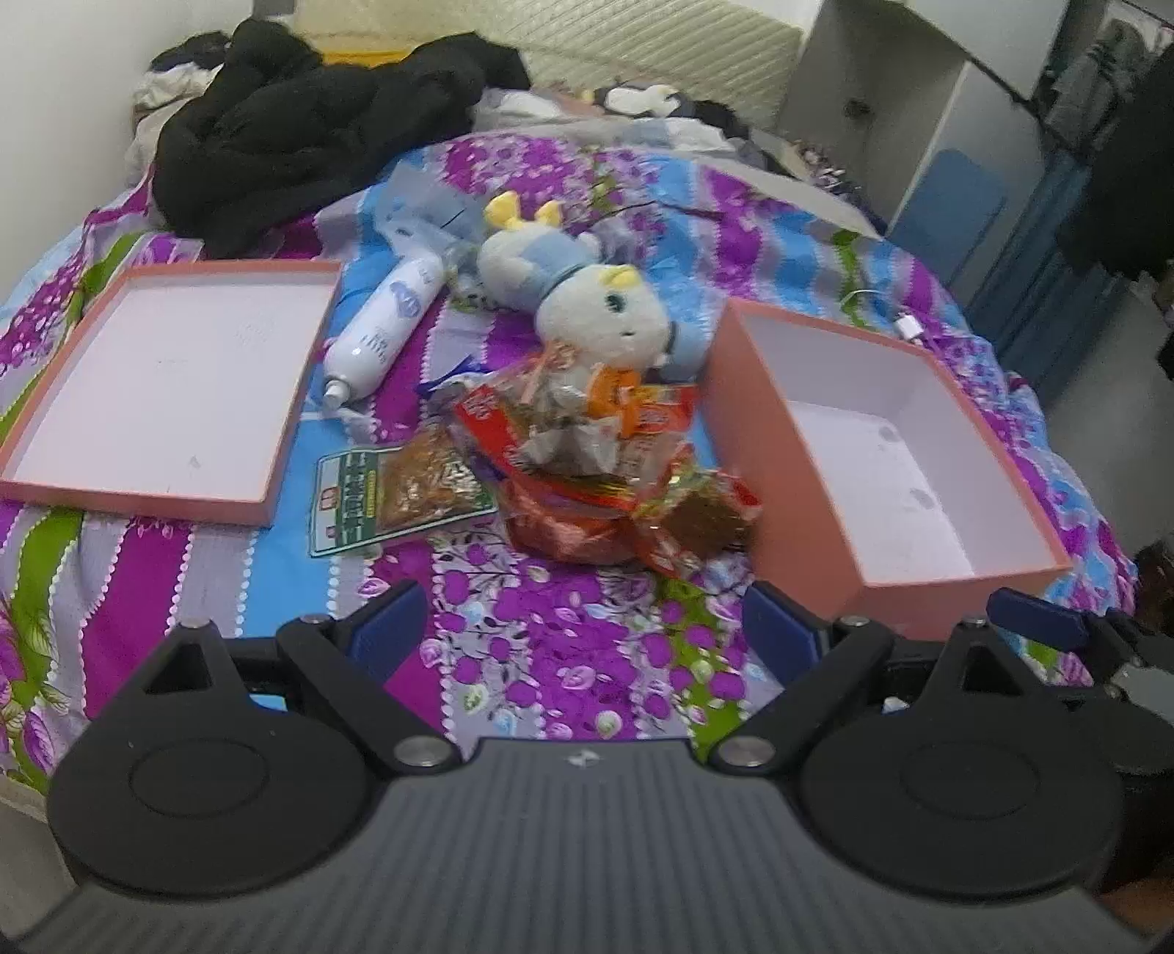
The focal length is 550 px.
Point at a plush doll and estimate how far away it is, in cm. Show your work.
Pixel: (601, 310)
Edges: (548, 342), (612, 265)
Apparent size = √((612 - 548)² + (342 - 265)²) = 100 px
Physical size ≈ 10.0 cm
Depth = focal length · physical size / apparent size = 550 · 10.0 / 100 = 55.0 cm
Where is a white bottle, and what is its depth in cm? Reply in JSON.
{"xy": [360, 356], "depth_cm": 44.6}
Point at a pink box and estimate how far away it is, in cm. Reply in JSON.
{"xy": [899, 511], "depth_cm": 54.3}
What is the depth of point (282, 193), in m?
0.585
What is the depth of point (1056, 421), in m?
1.824
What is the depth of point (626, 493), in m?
0.416
